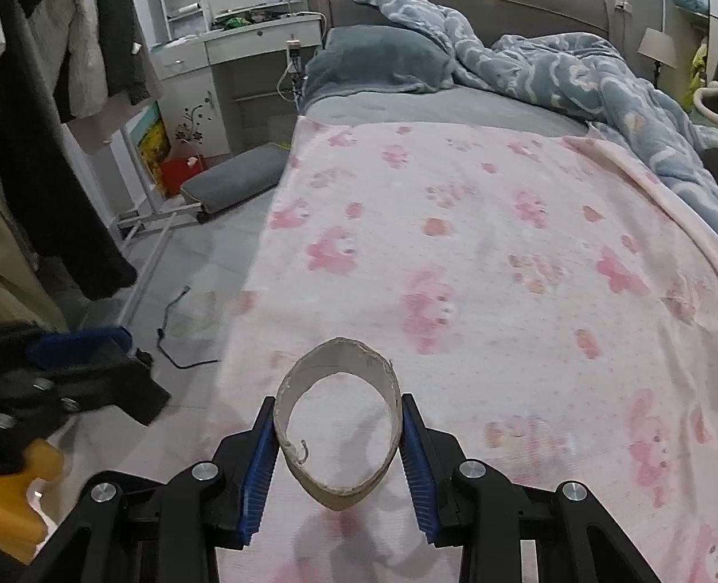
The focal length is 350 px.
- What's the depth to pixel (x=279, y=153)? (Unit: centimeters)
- Estimated at 136.4 cm.
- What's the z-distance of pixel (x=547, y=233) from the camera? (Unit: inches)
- About 12.3 in.
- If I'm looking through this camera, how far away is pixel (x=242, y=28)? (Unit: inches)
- It's about 42.6 in away.
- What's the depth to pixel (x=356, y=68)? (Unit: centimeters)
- I'd say 79.6 cm.
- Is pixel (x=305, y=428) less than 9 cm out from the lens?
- No
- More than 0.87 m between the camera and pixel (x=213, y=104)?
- Yes
